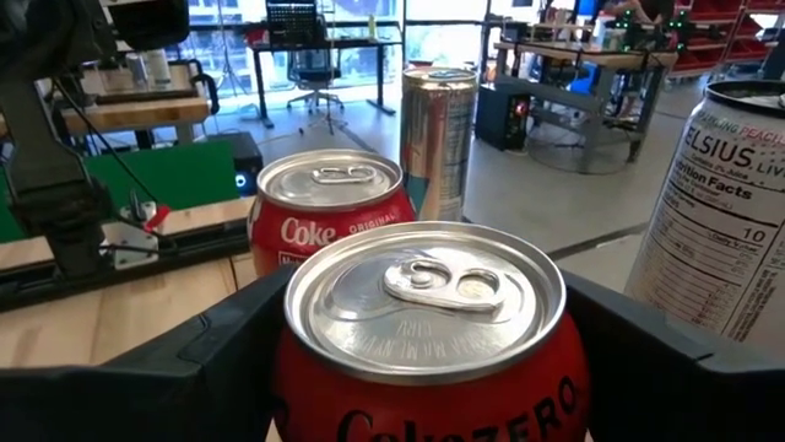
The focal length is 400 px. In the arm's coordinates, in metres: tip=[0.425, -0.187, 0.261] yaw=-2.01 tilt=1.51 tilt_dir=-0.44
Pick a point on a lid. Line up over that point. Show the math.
Lid: at (426, 300)
Going straight down, the gripper lands at: (428, 285)
Gap right in the image ≈ -0.003 m
Gap up in the image ≈ -0.028 m
Image right, in the arm's axes = (cos(yaw), sin(yaw)) = (cos(-2.01), sin(-2.01)) = (-0.425, -0.905)
Image up, in the arm's axes = (-sin(yaw), cos(yaw)) = (0.905, -0.425)
Move = gap right * image right + gap up * image up = -0.003 * (-0.425, -0.905) + (-0.028) * (0.905, -0.425) = (-0.024, 0.015) m
Target = tip + move = (0.425, -0.187) + (-0.024, 0.015) = (0.401, -0.172) m
Distance to move = sqrt((-0.024)^2 + 0.015^2) = 0.028 m
Lined up before the move (within 0.02 m)? 0.028 >= 0.02, so no
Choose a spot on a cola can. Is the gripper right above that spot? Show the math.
Cola can: at (331, 195)
Going straight down, the gripper lands at: (428, 285)
Gap right in the image ≈ -0.030 m
Gap up in the image ≈ 0.039 m
Image right, in the arm's axes = (cos(yaw), sin(yaw)) = (cos(-2.01), sin(-2.01)) = (-0.425, -0.905)
Image up, in the arm's axes = (-sin(yaw), cos(yaw)) = (0.905, -0.425)
Move = gap right * image right + gap up * image up = -0.030 * (-0.425, -0.905) + 0.039 * (0.905, -0.425) = (0.048, 0.011) m
Target = tip + move = (0.425, -0.187) + (0.048, 0.011) = (0.473, -0.176) m
Distance to move = sqrt(0.048^2 + 0.011^2) = 0.049 m
Lined up (within 0.02 m)? 0.049 >= 0.02, so no
